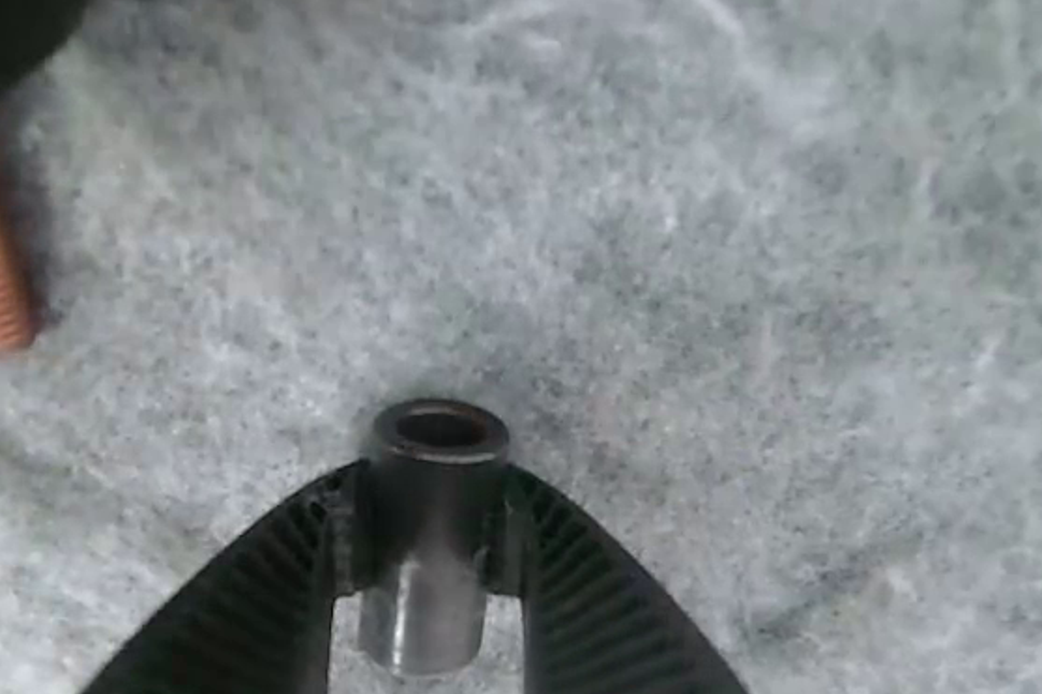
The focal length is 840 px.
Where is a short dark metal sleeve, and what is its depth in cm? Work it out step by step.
Pixel: (440, 453)
Opposite edges: (421, 673), (442, 401)
Apparent size = √((442 - 421)² + (673 - 401)²) = 273 px
Real size ≈ 3.8 cm
Distance = focal length × real size / apparent size = 840 × 3.8 / 273 = 11.7 cm
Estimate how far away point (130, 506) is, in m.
0.12
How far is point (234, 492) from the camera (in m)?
0.12
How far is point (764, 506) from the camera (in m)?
0.13
